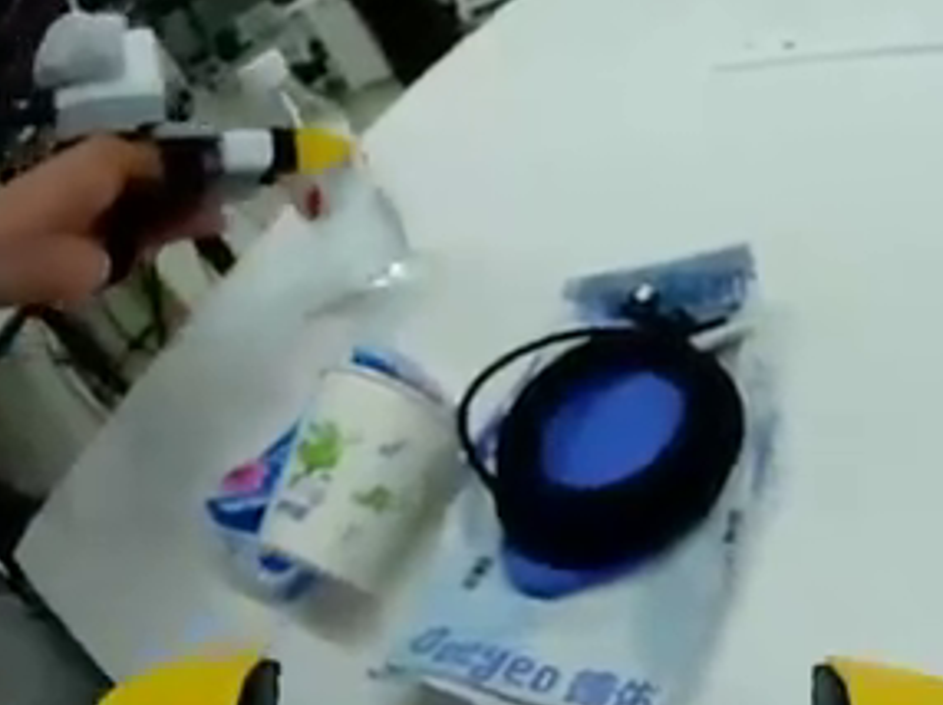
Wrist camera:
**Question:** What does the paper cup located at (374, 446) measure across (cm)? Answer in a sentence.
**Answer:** Edge to edge, the paper cup located at (374, 446) spans 5.7 centimeters.

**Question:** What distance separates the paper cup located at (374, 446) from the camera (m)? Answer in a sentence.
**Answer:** The paper cup located at (374, 446) has a depth from the camera of 0.275 meters.

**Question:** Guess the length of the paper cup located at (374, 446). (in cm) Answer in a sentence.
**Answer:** The length of the paper cup located at (374, 446) is about 8.4 centimeters.

